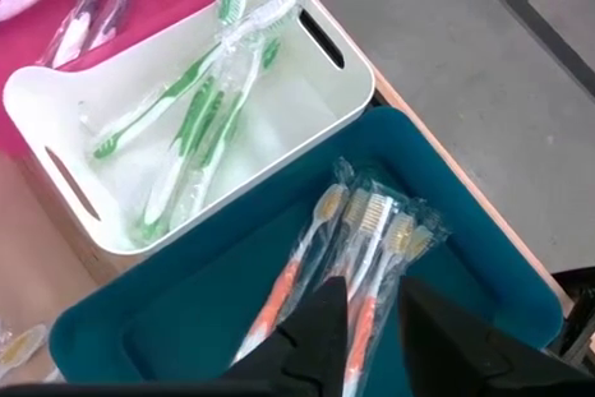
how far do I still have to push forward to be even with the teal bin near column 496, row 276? Roughly 17.2 centimetres.
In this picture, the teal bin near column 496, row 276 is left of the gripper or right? Right.
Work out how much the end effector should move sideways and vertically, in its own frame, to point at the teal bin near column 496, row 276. Right: 9.9 centimetres and down: 8.1 centimetres.
